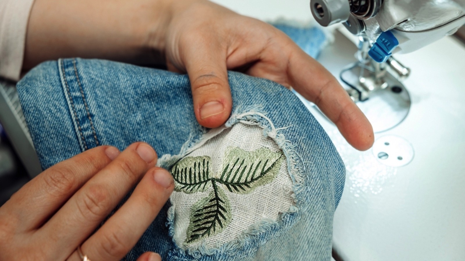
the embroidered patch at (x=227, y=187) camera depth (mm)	287
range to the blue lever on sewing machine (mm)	299
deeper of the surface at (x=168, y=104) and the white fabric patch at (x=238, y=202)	surface at (x=168, y=104)
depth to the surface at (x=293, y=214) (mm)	270
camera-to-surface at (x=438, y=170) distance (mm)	329
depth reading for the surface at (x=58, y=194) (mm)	274
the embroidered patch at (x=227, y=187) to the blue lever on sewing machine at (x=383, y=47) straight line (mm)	127
